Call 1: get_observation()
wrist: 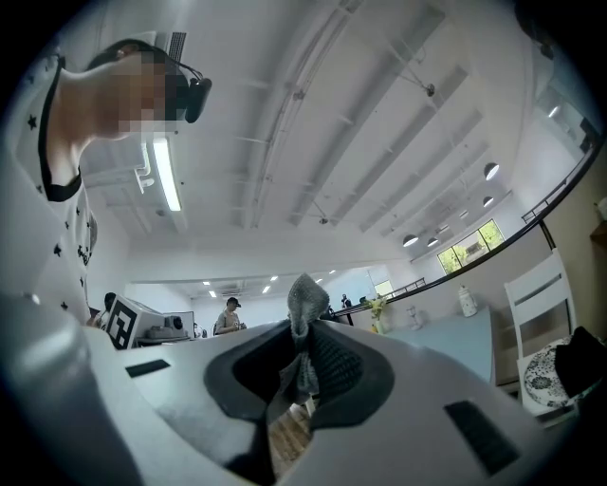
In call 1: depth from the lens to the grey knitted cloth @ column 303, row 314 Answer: 0.1 metres
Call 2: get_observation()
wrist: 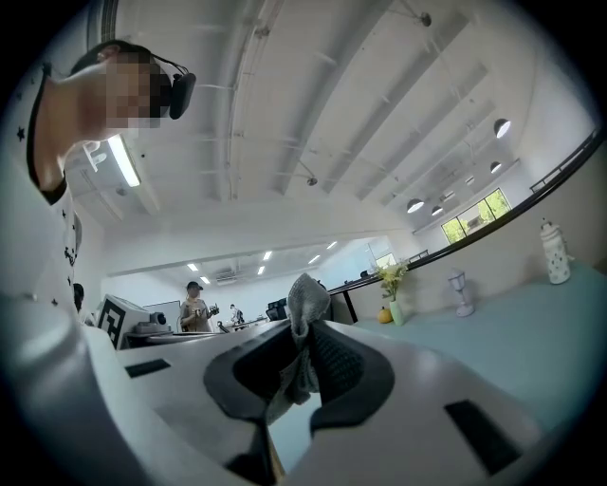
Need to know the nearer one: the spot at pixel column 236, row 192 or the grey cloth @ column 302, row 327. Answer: the grey cloth @ column 302, row 327
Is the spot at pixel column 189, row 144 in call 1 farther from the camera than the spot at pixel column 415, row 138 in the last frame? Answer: no
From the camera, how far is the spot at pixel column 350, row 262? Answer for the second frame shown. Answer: 5.1 metres
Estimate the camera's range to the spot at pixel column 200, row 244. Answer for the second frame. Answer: 2.2 metres
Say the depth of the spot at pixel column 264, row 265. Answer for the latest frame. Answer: 5.2 metres
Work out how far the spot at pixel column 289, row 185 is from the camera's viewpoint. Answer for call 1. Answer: 2.8 metres
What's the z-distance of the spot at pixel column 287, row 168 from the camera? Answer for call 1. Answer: 2.5 metres
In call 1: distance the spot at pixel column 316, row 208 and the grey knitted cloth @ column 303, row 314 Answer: 3.6 metres
